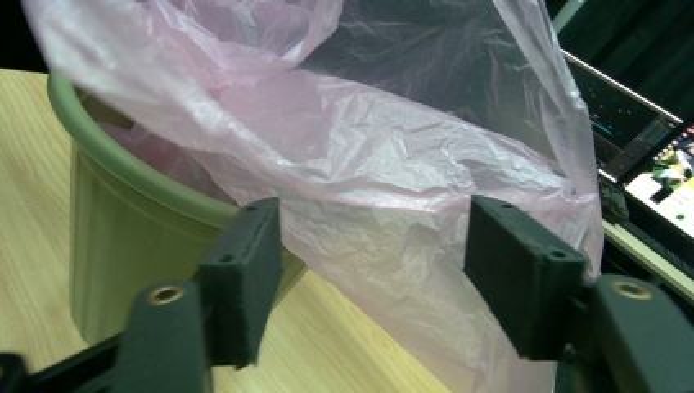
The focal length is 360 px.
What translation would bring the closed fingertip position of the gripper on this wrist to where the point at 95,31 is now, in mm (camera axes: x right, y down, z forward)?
(-109, -75, 29)

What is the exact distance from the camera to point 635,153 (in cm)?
153.6

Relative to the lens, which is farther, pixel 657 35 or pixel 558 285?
pixel 657 35

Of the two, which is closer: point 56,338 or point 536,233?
point 536,233

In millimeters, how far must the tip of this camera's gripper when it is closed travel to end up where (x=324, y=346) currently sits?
308

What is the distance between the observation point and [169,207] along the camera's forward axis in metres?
0.161

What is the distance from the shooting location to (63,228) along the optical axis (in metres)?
0.329

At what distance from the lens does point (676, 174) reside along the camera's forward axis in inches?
58.14

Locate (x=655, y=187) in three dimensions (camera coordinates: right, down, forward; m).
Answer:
(1.334, -0.044, 1.516)

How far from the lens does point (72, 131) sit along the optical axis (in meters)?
0.161

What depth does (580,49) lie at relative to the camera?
172.3cm

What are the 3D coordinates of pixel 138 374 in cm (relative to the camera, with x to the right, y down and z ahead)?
(-2.7, 2.3, 4.7)

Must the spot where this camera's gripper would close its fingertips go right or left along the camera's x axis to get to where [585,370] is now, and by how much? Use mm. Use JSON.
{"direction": "right", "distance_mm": 32}

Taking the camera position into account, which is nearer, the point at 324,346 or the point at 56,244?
the point at 56,244

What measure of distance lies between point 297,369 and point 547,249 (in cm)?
32.6

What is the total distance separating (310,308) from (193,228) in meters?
0.258

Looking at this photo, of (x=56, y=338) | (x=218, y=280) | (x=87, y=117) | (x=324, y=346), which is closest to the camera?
(x=218, y=280)

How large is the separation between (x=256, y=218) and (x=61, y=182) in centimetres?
39.0

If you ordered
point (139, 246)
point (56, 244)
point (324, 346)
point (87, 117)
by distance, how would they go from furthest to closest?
point (324, 346) → point (56, 244) → point (139, 246) → point (87, 117)

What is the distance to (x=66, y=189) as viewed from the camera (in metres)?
0.362

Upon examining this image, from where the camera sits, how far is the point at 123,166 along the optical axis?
156 millimetres

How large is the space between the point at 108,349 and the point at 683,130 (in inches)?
79.43

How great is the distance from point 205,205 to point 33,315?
8.50 inches

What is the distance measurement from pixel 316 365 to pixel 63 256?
253mm

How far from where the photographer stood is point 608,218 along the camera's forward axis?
4.491ft

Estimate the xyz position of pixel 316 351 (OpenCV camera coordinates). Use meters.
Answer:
(-0.030, 0.160, 0.369)

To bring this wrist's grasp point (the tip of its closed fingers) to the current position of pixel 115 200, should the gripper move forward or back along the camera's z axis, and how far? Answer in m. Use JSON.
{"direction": "forward", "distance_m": 0.069}
